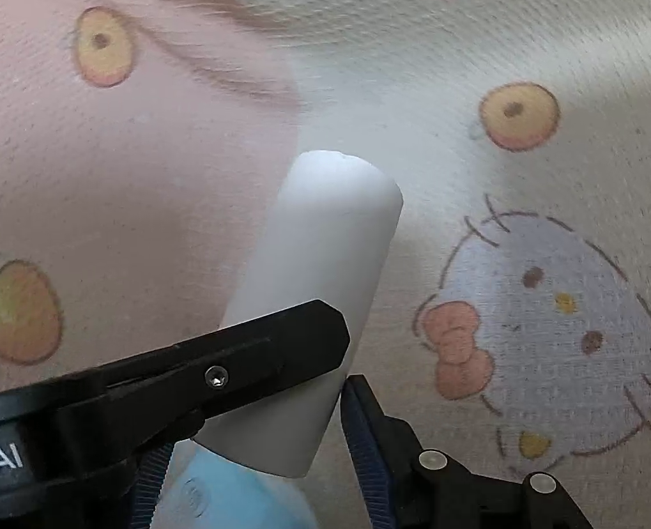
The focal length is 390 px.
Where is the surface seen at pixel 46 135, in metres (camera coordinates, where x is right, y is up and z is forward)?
(-0.194, 0.096, 0.216)

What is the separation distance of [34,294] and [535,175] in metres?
0.316

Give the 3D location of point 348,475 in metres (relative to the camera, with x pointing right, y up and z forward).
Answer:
(0.016, -0.110, 0.185)

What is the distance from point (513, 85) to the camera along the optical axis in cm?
22.9

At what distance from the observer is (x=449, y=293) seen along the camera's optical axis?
0.665 feet

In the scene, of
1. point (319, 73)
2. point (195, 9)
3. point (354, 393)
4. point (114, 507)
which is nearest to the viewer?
point (114, 507)

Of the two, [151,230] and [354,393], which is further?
[151,230]

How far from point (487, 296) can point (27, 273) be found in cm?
27.6

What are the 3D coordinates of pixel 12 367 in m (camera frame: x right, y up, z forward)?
(-0.195, -0.065, 0.183)

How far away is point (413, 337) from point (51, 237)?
23.6cm

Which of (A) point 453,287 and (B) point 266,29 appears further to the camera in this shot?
(B) point 266,29

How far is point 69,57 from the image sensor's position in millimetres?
227

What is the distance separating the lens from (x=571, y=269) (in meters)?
0.167

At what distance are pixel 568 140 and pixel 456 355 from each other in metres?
0.142

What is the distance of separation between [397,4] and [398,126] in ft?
0.296

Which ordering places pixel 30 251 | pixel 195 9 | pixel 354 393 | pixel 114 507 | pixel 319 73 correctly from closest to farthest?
1. pixel 114 507
2. pixel 354 393
3. pixel 30 251
4. pixel 195 9
5. pixel 319 73

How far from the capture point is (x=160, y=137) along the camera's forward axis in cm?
26.2

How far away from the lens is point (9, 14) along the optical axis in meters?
0.191

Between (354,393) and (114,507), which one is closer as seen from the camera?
(114,507)

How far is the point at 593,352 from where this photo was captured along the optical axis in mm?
145

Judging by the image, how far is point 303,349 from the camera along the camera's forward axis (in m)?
0.095

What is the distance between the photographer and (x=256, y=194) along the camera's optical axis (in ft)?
0.957

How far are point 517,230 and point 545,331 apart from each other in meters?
0.057
